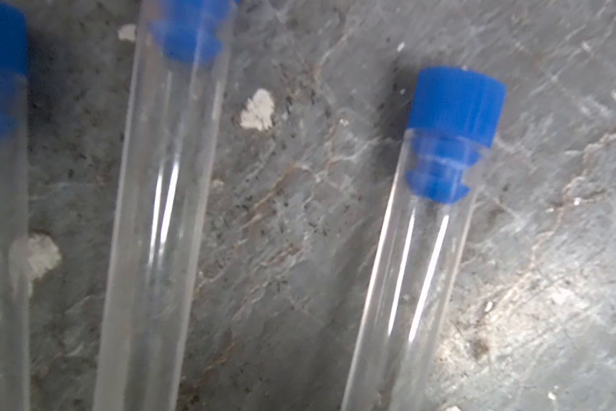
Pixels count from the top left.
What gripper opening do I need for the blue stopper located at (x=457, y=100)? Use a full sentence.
The estimated width of the blue stopper located at (x=457, y=100) is 0.015 meters.
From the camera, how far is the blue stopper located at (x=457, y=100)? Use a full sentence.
From where the picture was taken, the blue stopper located at (x=457, y=100) is about 0.079 meters away.
